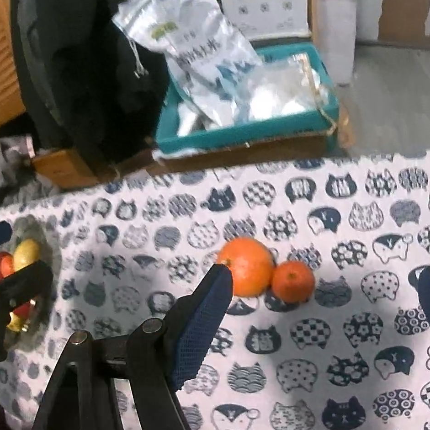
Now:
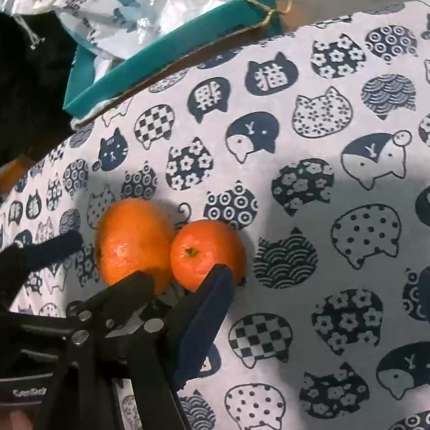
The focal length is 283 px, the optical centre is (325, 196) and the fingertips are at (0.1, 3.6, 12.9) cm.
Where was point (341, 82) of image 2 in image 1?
[380, 200]
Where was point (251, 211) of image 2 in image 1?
[317, 262]
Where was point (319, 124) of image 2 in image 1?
[363, 222]
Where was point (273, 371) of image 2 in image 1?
[314, 353]
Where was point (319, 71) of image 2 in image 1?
[368, 190]
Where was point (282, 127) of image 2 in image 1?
[342, 219]
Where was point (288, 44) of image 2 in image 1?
[354, 169]
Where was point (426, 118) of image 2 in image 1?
[423, 229]
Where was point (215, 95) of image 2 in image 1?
[306, 190]
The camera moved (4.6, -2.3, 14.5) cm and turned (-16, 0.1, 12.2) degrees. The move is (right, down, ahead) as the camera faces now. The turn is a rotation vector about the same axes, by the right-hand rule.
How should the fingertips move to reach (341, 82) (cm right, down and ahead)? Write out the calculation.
Match in image 1: (380, 200)
Lens distortion: small
Without the rotation = (380, 200) rotated by (16, -0.1, -12.2) degrees = (373, 107)
Parallax in x = 373 - 341 = 32 px
Pixels from centre = 373 - 325 = 48 px
Depth = (focal length * move right - pixels from centre * move ahead) / parallax = (283 * 4.6 - 48 * 14.5) / 32 = (1301.8 - 696) / 32 = 605.8 / 32 = 18.9 cm
Right of the camera ~ 1.1 cm
Down from the camera ~ -8.1 cm
From the fingertips = (right, down, depth) - fingertips = (1.1, -8.1, 18.9) - (0.1, 3.6, 12.9) = (1.0, -11.7, 6.0) cm
Between the fingers? no
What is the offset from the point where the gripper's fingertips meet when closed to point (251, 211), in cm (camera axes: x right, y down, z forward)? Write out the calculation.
Match in image 1: (317, 262)
Lens distortion: small
Without the rotation = (317, 262) rotated by (16, -0.1, -12.2) degrees = (322, 183)
Parallax in x = 322 - 251 = 71 px
Pixels from centre = 322 - 325 = -3 px
Depth = (focal length * move right - pixels from centre * move ahead) / parallax = (283 * 4.6 - (-3) * 14.5) / 71 = (1301.8 - (-43.5)) / 71 = 1345.3 / 71 = 18.9 cm
Right of the camera ~ -5.1 cm
Down from the camera ~ 1.0 cm
From the fingertips = (right, down, depth) - fingertips = (-5.1, 1.0, 18.9) - (0.1, 3.6, 12.9) = (-5.2, -2.6, 6.0) cm
Between the fingers? no
